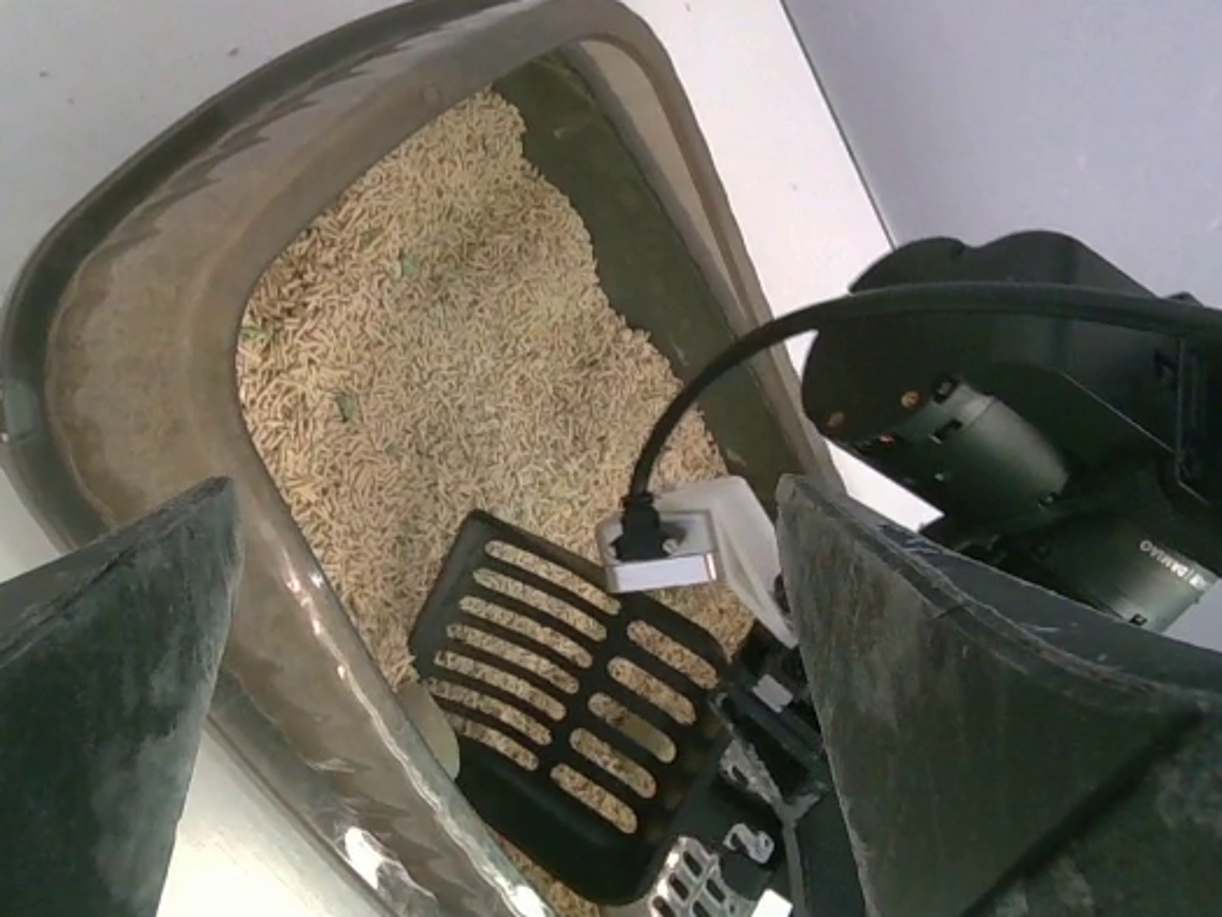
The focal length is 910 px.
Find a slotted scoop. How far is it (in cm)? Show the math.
Pixel: (572, 689)
Opposite edges: (412, 628), (707, 799)
Size in pixels = sqrt((707 - 412)**2 + (799 - 628)**2) = 341 px
Real size ~ 11.7 cm
Distance from the camera = focal length * real size / size in pixels = 910 * 11.7 / 341 = 31.2 cm
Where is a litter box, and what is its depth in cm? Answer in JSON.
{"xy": [110, 397], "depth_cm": 20.4}
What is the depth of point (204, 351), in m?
0.19
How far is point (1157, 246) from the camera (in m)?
0.62
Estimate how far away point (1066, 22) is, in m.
0.57
